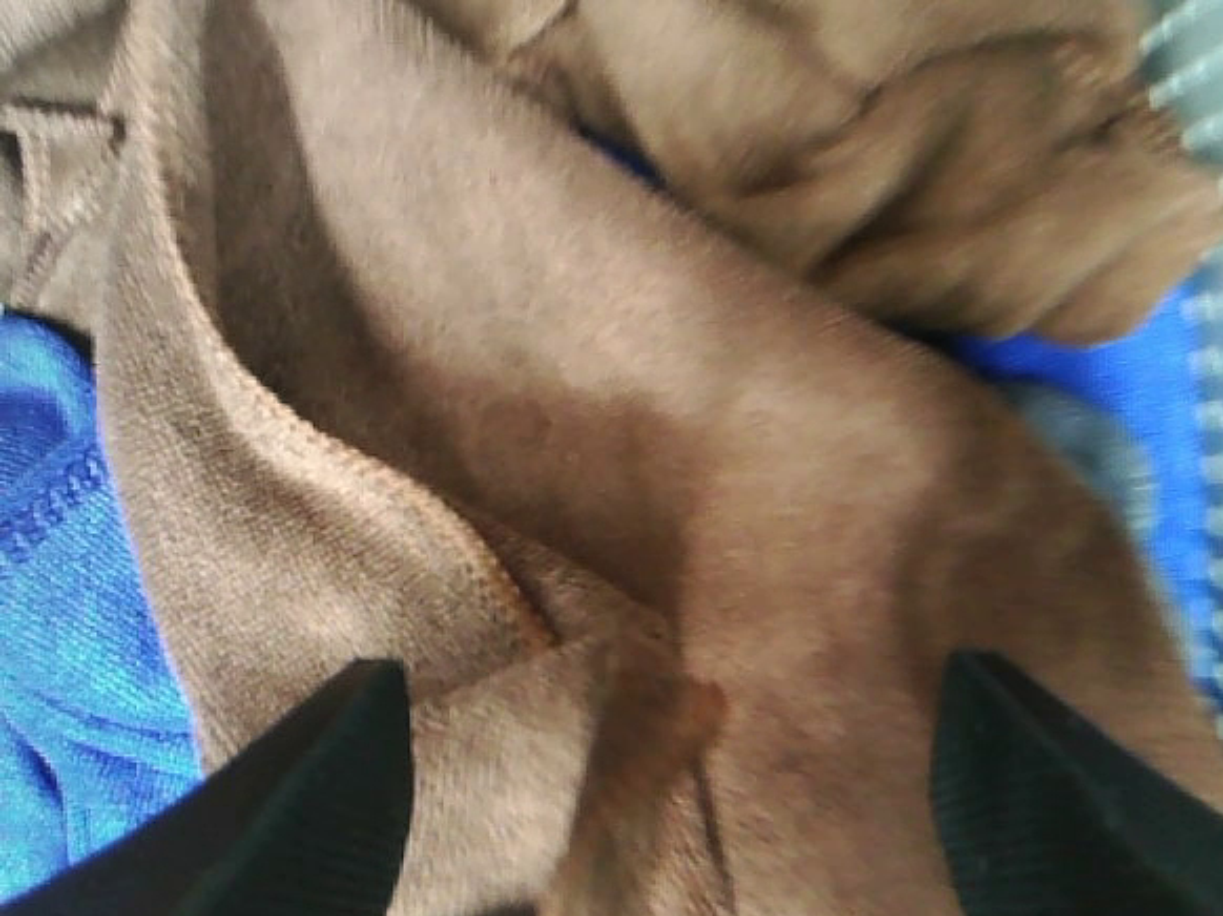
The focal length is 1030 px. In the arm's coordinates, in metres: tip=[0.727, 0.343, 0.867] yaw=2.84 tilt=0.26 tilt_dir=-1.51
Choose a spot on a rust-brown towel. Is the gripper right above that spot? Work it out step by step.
Rust-brown towel: at (694, 421)
Spot straight below the gripper: (693, 604)
Offset right in the image ≈ -0.001 m
Offset up in the image ≈ 0.032 m
Image right, in the arm's axes = (cos(yaw), sin(yaw)) = (cos(2.84), sin(2.84)) = (-0.955, 0.297)
Image up, in the arm's axes = (-sin(yaw), cos(yaw)) = (-0.297, -0.955)
Move = offset right · image right + offset up · image up = -0.001 · (-0.955, 0.297) + 0.032 · (-0.297, -0.955) = (-0.009, -0.031) m
New position = tip + move = (0.727, 0.343) + (-0.009, -0.031) = (0.718, 0.312) m
Length of the move = √((-0.009)² + (-0.031)²) = 0.032 m
Lined up (within 0.02 m)? 0.032 ≥ 0.02, so no
